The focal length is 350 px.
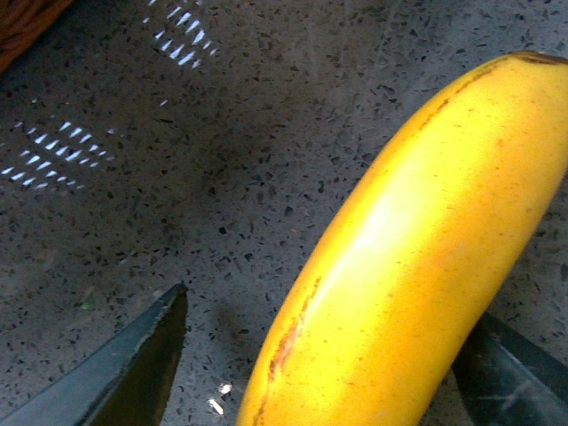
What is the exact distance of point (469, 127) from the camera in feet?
0.237

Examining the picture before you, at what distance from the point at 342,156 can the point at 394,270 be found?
1.91 inches

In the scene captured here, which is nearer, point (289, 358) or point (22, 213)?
point (289, 358)

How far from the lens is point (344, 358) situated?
2.67 inches

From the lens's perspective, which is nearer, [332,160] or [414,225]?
[414,225]

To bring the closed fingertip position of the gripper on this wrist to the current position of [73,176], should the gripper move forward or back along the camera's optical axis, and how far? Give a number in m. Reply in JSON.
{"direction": "forward", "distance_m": 0.019}

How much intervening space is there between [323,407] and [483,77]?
0.253 feet

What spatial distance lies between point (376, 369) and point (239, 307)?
55 millimetres

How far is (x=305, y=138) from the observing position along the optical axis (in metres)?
0.109

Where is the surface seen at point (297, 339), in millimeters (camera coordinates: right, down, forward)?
(3, 25, 71)

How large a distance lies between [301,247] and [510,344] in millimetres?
58

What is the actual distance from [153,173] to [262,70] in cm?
4.8

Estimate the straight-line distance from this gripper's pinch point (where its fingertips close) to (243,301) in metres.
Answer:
0.024

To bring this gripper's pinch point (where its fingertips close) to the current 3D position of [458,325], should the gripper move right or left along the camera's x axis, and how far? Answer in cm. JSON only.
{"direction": "right", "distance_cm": 2.7}

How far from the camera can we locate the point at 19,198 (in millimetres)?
122

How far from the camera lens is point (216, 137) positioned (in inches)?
4.45

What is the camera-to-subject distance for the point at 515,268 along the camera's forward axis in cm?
9.9

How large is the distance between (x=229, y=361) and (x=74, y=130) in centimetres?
9.3

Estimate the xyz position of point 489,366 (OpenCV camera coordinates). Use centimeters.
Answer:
(4.1, 3.0, 7.1)

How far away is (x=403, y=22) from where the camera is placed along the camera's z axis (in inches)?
4.18

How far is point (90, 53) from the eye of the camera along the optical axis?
0.120 meters

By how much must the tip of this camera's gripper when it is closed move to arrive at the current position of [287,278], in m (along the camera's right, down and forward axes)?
(-0.007, -0.004, 0.009)

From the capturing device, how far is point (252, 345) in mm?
110

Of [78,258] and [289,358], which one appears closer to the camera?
[289,358]

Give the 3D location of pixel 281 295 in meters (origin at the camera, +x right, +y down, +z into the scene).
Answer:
(-0.001, 0.024, 0.109)
